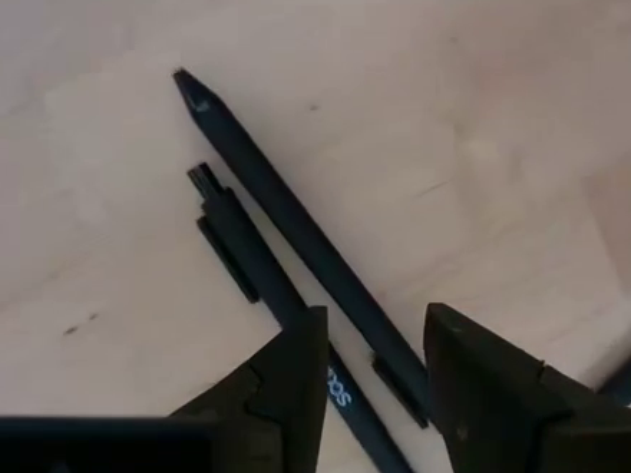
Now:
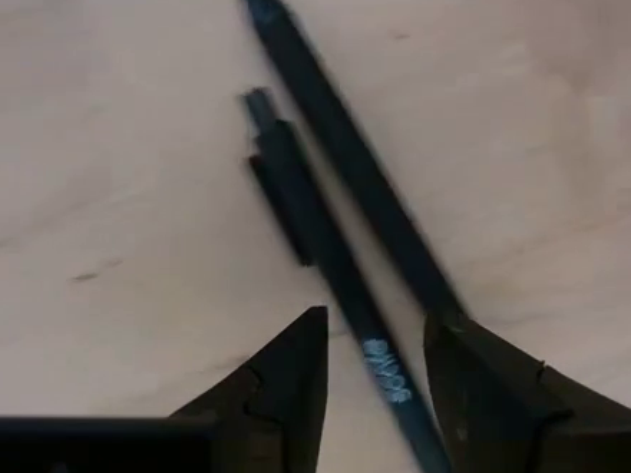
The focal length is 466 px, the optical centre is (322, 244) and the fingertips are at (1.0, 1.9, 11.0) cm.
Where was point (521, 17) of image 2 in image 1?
[412, 82]
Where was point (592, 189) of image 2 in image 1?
[482, 215]
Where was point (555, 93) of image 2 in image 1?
[445, 140]
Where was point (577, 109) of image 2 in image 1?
[463, 151]
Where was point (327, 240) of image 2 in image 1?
[273, 277]
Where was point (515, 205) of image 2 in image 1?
[421, 235]
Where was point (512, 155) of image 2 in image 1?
[414, 194]
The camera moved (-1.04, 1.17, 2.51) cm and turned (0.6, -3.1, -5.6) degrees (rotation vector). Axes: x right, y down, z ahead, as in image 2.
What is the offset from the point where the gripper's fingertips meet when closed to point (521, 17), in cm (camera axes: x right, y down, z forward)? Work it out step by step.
In image 1: (412, 82)
Lens distortion: small
Without the rotation = (412, 82) rotated by (-0.6, 3.1, 5.6) degrees = (453, 96)
Shift in y = 96 - 17 = 79 px
Pixels from centre = 96 - 244 = -148 px
Depth = (focal length × move down - pixels from centre × move ahead) / shift = (466 × 1.17 - (-148) × 2.51) / 79 = (545.22 - (-371.48)) / 79 = 916.7 / 79 = 11.6 cm
Right of the camera = (x - centre x) × depth / focal length = (521 - 322) × 11.6 / 466 = 5.0 cm
Down from the camera = (y - centre y) × depth / focal length = (17 - 244) × 11.6 / 466 = -5.7 cm
Offset = (right, down, depth) - fingertips = (5.0, -5.7, 11.6) - (1.0, 1.9, 11.0) = (4.0, -7.6, 0.6) cm
Between the fingers? no
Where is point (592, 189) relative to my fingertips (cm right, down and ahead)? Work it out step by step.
In image 1: (482, 215)
Lens distortion: small
Without the rotation = (482, 215) rotated by (-0.6, 3.1, 5.6) degrees = (513, 237)
Shift in x = 513 - 592 = -79 px
Pixels from centre = 513 - 322 = 191 px
Depth = (focal length × move right - pixels from centre × move ahead) / shift = (466 × (-1.04) - 191 × 2.51) / (-79) = (-484.64 - 479.41) / (-79) = -964.05 / (-79) = 12.2 cm
Right of the camera = (x - centre x) × depth / focal length = (592 - 322) × 12.2 / 466 = 7.1 cm
Down from the camera = (y - centre y) × depth / focal length = (189 - 244) × 12.2 / 466 = -1.4 cm
Offset = (right, down, depth) - fingertips = (7.1, -1.4, 12.2) - (1.0, 1.9, 11.0) = (6.1, -3.3, 1.2) cm
Between the fingers? no
